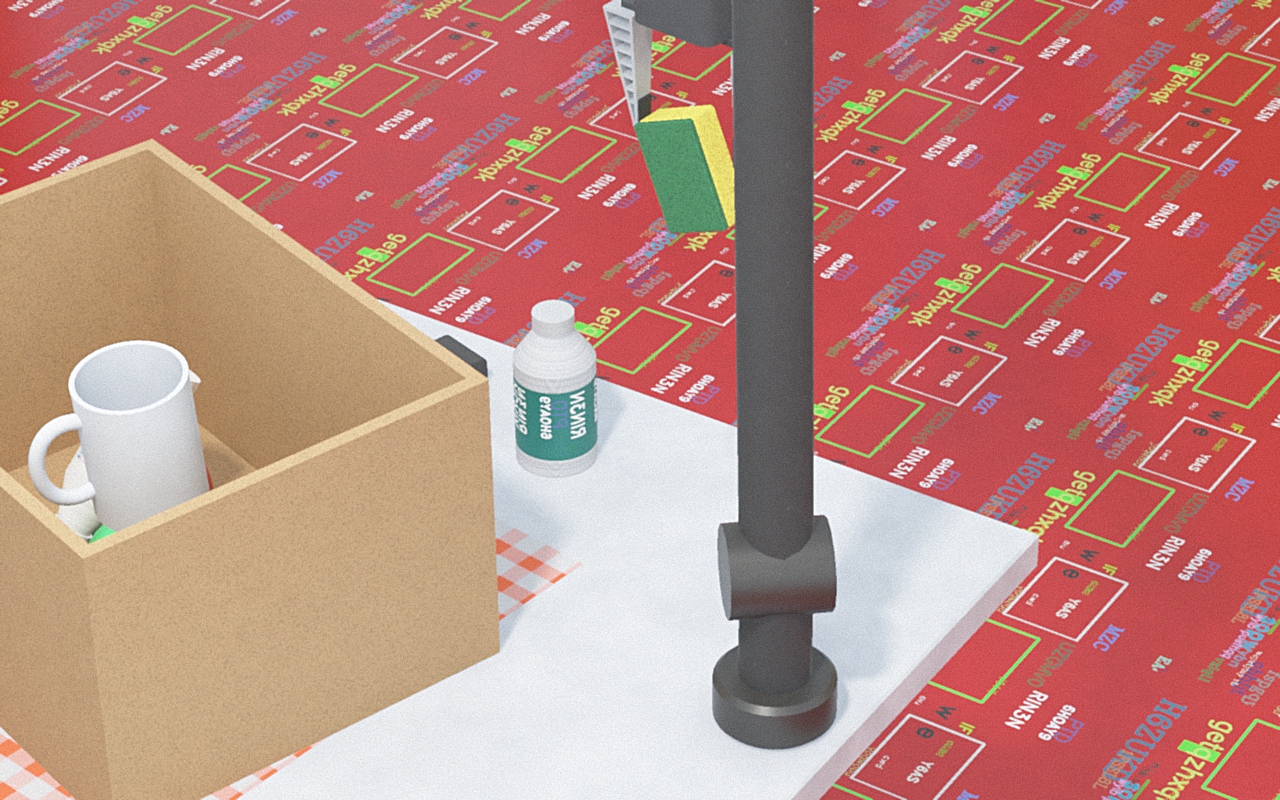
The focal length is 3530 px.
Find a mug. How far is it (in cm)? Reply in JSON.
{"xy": [129, 435], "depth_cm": 217.6}
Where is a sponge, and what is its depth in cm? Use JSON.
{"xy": [689, 168], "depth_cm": 251.1}
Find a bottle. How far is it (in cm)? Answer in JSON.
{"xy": [555, 395], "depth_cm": 249.7}
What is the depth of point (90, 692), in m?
2.16
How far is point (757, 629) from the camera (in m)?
2.25
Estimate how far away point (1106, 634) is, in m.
3.39
